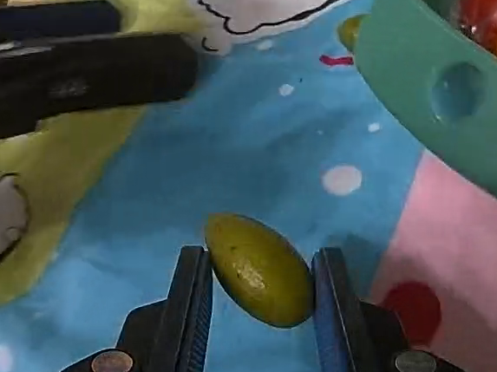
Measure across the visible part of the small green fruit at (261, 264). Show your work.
Actual size ≈ 1.8 cm
Edges: (230, 296), (287, 239)
Size in pixels = √((287 - 230)² + (296 - 239)²) = 81 px
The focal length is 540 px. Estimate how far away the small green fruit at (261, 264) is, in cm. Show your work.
Distance = focal length × actual size / size in pixels = 540 × 1.8 / 81 = 12.0 cm
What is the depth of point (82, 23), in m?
0.20
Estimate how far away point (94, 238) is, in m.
0.19
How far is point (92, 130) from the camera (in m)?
0.23
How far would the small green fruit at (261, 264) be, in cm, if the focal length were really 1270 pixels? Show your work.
Distance = focal length × actual size / size in pixels = 1270 × 1.8 / 81 = 28.2 cm
